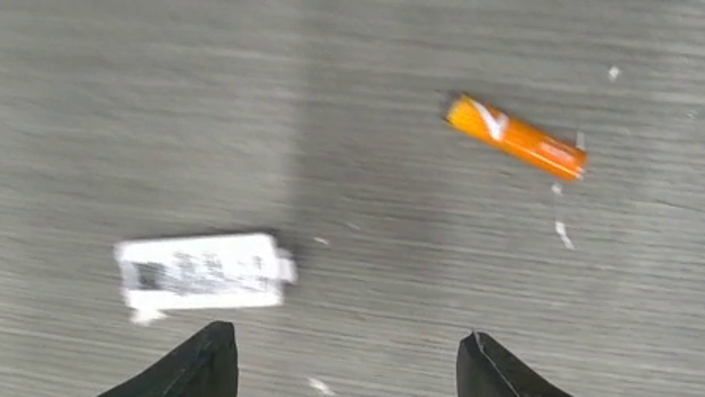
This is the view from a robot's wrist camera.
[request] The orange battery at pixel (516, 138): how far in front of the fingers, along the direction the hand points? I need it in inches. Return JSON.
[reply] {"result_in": 2.9}
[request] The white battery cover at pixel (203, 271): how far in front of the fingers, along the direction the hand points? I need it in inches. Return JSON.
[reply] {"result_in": 2.4}
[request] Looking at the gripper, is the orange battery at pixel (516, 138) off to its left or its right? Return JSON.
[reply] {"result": "right"}
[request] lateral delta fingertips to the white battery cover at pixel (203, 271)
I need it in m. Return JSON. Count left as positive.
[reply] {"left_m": 0.049}
